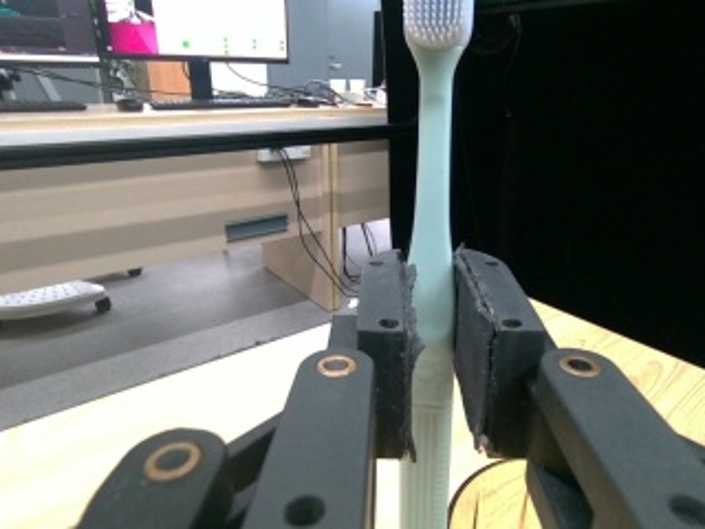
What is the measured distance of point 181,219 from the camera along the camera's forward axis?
1.44 metres

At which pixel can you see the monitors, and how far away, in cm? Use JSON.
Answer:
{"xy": [106, 27], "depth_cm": 150.4}

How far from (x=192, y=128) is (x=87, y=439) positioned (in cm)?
92.5

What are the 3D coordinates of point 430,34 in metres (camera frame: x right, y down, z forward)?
(0.015, -0.044, 0.090)

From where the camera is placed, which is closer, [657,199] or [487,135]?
[657,199]

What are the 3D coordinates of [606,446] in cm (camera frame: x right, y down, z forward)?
(3.0, 2.1, 5.4)

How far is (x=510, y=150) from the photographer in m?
1.43

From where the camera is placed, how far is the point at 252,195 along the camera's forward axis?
1.53m

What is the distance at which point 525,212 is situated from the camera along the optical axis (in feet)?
4.66

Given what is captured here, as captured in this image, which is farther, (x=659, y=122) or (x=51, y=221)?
(x=51, y=221)

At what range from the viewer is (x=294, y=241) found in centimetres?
193.7

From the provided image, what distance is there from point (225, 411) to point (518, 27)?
52.35 inches

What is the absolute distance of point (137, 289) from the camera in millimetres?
2048

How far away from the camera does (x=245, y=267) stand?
7.449 ft

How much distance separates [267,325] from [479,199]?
869 mm

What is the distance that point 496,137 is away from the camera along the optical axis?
1.46 meters

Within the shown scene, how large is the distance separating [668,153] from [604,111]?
0.630 feet

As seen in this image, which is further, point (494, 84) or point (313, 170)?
point (313, 170)
